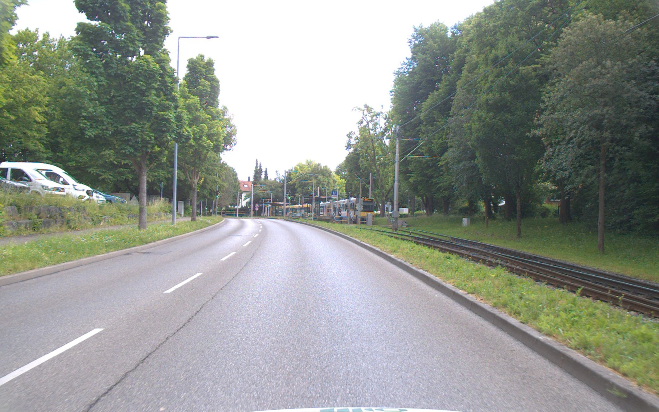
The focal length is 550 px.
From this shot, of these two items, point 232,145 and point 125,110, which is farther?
point 232,145

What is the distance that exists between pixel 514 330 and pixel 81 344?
4.97 metres

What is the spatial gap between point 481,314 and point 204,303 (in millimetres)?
4231

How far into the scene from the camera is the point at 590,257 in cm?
2079

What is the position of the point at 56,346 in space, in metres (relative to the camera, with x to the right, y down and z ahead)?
(-3.01, 1.48, 5.98)

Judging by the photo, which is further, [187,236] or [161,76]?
[187,236]

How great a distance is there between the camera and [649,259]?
19846mm

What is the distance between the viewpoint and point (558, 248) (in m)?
26.1

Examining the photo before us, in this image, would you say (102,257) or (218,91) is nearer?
(102,257)

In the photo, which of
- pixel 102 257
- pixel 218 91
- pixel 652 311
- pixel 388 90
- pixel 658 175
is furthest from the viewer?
pixel 388 90

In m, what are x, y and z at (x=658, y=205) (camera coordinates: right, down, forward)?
(15.02, 0.13, 25.73)

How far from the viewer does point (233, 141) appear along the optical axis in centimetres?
3885

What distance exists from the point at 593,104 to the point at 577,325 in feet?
69.7

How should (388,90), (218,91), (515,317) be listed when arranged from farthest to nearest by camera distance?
1. (388,90)
2. (218,91)
3. (515,317)

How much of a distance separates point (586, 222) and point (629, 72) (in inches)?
443

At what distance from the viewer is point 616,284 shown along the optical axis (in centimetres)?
1401

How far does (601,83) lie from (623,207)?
32.5 feet

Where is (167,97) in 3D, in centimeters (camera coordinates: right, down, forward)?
(-715, -427, 2363)

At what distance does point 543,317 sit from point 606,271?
10361 mm

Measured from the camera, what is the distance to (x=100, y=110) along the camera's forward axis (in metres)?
21.7

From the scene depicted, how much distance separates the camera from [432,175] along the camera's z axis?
186 feet

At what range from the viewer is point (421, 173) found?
57.7 meters

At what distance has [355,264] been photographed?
47.7 feet
